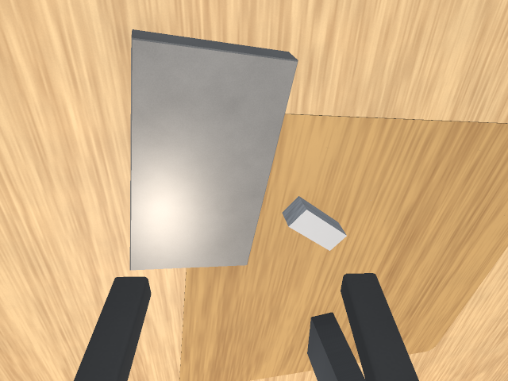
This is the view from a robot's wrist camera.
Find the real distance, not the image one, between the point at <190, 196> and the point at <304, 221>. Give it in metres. 0.111 meters.
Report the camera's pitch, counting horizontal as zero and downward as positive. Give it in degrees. 52 degrees.
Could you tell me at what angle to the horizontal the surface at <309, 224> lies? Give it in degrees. 0 degrees.
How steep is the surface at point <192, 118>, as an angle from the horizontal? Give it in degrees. 0 degrees.
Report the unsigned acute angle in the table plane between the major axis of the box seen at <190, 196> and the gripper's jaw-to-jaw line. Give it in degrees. 79 degrees.
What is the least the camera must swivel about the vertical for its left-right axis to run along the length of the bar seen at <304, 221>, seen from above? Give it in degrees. 43 degrees.
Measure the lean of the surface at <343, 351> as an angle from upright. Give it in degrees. 0 degrees.
